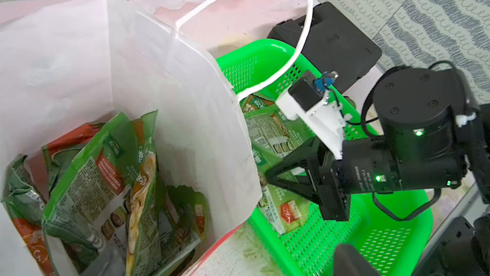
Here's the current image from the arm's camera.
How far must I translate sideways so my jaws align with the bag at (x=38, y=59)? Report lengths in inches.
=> left by 6.2 inches
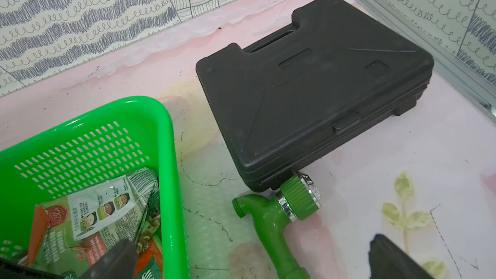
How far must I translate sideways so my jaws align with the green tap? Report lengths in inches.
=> right by 1.1 inches
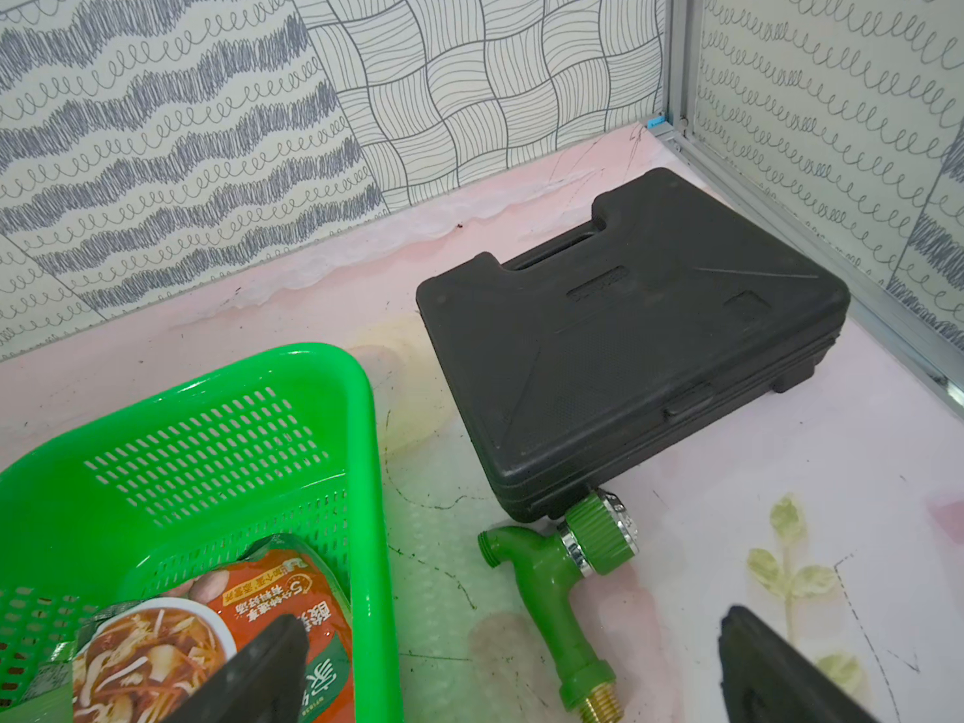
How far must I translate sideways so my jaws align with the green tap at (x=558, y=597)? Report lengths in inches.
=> right by 1.0 inches
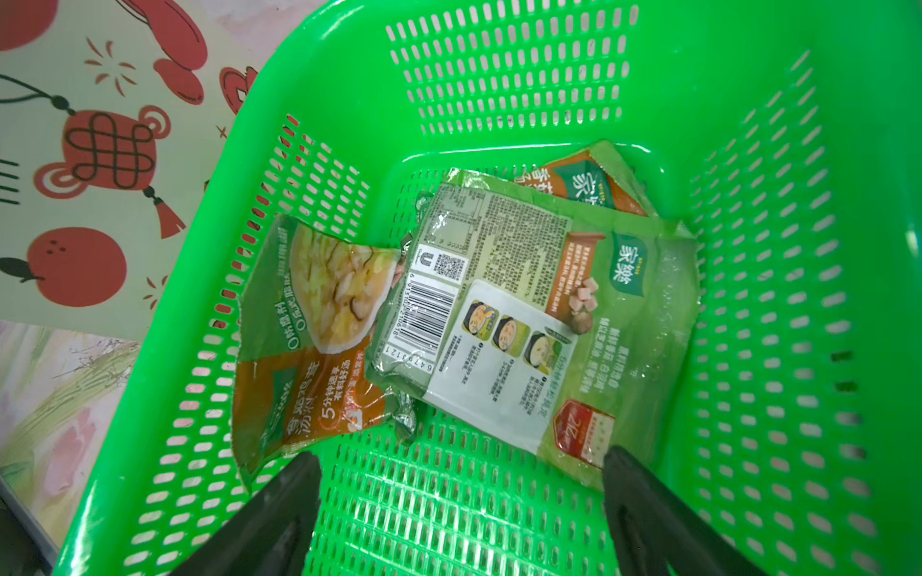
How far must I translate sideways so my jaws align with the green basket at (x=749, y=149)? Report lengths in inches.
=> right by 4.6 inches
